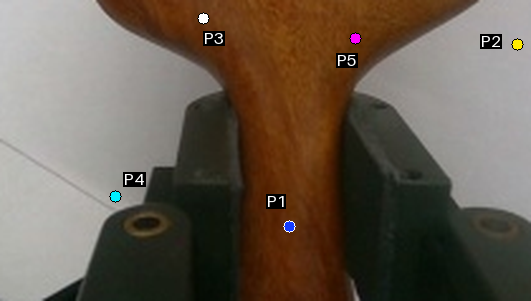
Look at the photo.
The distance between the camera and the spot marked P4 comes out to 18.3 centimeters.
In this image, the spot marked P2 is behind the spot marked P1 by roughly 10.7 centimeters.
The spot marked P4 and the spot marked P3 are 11.4 centimeters apart.
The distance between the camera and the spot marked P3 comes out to 8.3 centimeters.
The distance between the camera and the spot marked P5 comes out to 8.5 centimeters.
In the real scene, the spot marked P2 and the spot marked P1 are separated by 14.4 centimeters, point to point.
